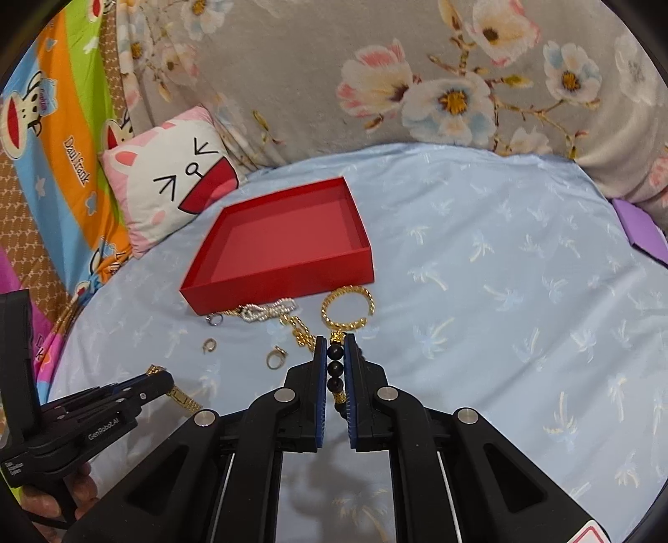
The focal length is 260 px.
1. Can you tell me which is farther away, point <330, 69> or point <213, 395>?
Point <330, 69>.
2. Find the distance between point <189, 92> and the camera. In inches, please.
20.9 inches.
3. If I'm looking through this camera, how far away is point <381, 496> (inches)?
5.5 inches.
4. Distance of point <447, 194> from the lens (inches)?
16.3 inches.
5. What's the as-the-crow-flies distance from point <405, 223> to point <189, 92> (inches)?
29.3 inches.
6. How much farther from the viewer is point <405, 223> than point <481, 364> (inches)?
7.3 inches.
7. how far point <381, 496> from point <447, 194>
In inches, please.
17.6 inches.
8. What distance separates point <330, 69> from point <213, 395> (inches)?
24.7 inches.
